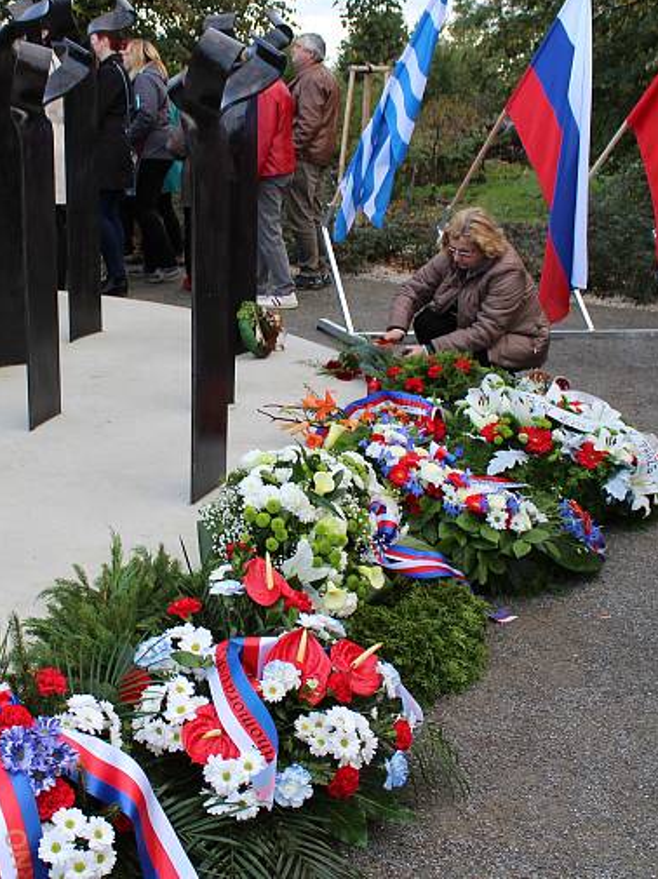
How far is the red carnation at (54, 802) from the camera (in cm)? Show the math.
Opposite edges: (38, 808), (74, 788)
True size: about 8.6 cm
Size in the image = sqrt((74 - 38)^2 + (808 - 788)^2) = 41 px
Focal length: about 1140 px
Depth = focal length * true size / size in the image = 1140 * 8.6 / 41 = 239.1 cm
